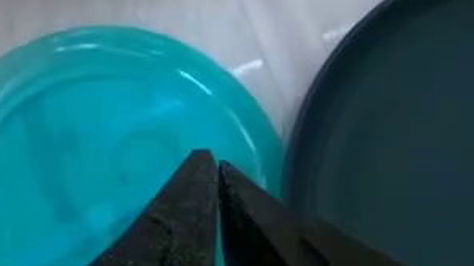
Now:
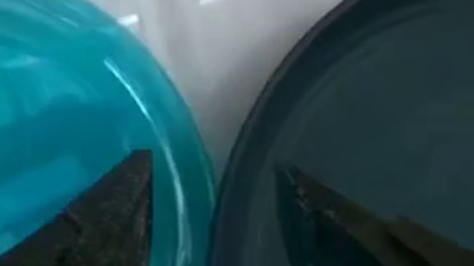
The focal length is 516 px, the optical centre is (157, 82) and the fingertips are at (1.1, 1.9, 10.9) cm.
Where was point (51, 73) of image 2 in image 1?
[160, 102]
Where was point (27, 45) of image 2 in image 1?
[145, 80]
